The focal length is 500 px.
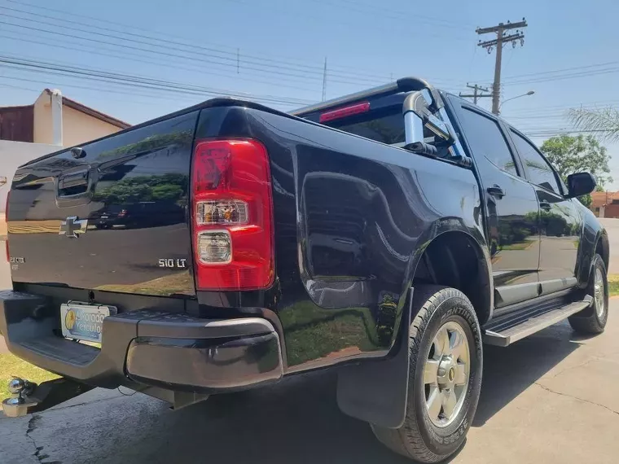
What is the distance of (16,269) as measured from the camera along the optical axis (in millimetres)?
2906

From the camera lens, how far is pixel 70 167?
248 cm

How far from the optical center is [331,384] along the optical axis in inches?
154

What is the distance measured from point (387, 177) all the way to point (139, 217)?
1.11 m

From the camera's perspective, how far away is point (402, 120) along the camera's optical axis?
133 inches

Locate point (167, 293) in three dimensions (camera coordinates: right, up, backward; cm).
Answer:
(-57, -25, -200)

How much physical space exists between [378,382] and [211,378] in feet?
3.03

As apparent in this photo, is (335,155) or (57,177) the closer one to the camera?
(335,155)

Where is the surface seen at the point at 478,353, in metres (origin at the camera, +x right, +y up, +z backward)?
(0.99, -0.71, -2.93)

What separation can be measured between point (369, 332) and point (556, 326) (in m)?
4.91

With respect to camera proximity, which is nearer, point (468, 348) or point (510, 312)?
point (468, 348)

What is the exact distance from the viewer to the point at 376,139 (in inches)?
138

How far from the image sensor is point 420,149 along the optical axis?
2.70 metres

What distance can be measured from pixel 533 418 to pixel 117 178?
2910 millimetres

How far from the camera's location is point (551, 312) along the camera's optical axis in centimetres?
423

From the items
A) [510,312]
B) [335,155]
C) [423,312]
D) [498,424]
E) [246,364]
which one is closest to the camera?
[246,364]

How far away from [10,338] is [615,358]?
486 centimetres

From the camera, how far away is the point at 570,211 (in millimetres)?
4711

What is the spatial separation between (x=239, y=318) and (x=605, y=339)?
5059 mm

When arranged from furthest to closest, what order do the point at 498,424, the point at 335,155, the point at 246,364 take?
1. the point at 498,424
2. the point at 335,155
3. the point at 246,364

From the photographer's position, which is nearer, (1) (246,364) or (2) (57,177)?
(1) (246,364)

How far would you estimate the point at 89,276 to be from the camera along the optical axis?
2338 millimetres

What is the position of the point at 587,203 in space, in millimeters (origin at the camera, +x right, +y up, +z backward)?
(22988, 2390, -41344)
